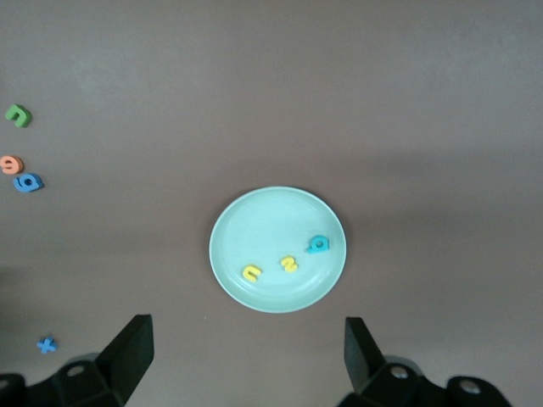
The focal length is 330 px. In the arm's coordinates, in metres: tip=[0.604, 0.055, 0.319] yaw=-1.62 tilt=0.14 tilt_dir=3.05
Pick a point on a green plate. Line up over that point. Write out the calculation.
Green plate: pixel (255, 221)
Going straight down, the gripper lands at: (264, 192)
Offset right in the image ≈ -0.015 m
Offset up in the image ≈ -0.046 m
Image right, in the arm's axes = (cos(yaw), sin(yaw)) = (cos(-1.62), sin(-1.62)) = (-0.049, -0.999)
Image up, in the arm's axes = (-sin(yaw), cos(yaw)) = (0.999, -0.049)
Move = offset right × image right + offset up × image up = -0.015 × (-0.049, -0.999) + (-0.046) × (0.999, -0.049) = (-0.045, 0.017) m
Target = tip + move = (0.604, 0.055) + (-0.045, 0.017) = (0.559, 0.072) m
Distance to move = √((-0.045)² + 0.017²) = 0.048 m
Already lined up (within 0.02 m)? 0.048 ≥ 0.02, so no
